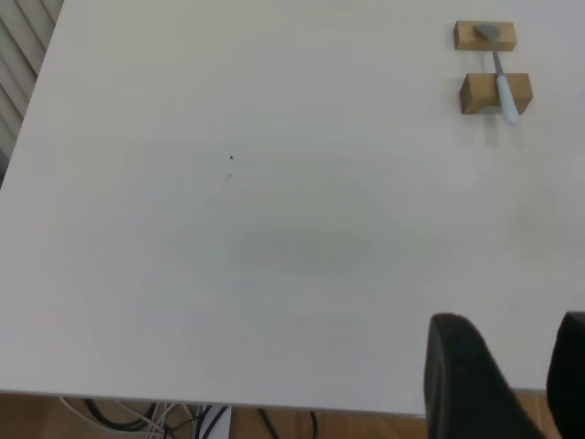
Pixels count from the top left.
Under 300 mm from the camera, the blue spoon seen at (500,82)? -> No.
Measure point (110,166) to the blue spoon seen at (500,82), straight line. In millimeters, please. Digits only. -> 384
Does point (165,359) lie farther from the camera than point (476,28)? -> No.
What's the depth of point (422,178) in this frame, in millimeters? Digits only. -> 535
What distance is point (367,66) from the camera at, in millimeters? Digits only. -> 593
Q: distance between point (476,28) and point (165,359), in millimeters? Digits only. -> 448
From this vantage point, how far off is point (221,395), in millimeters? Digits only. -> 453
